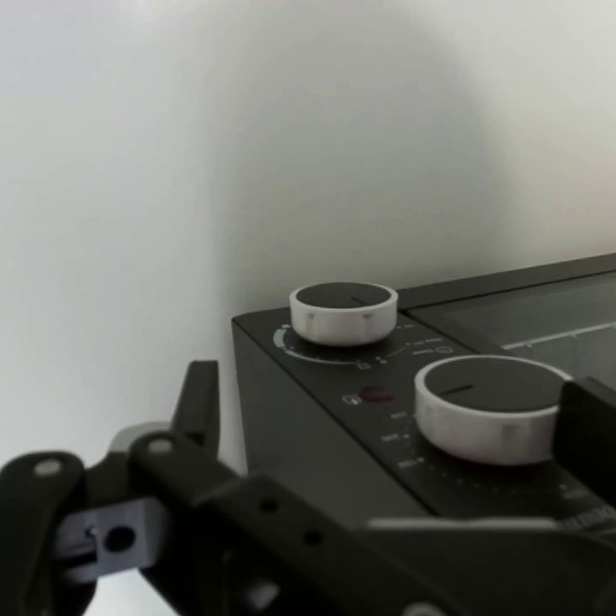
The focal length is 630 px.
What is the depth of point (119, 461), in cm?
11.8
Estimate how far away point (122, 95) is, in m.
0.272
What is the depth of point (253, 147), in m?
0.297
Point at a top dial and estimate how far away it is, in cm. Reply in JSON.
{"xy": [341, 310], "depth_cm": 22.8}
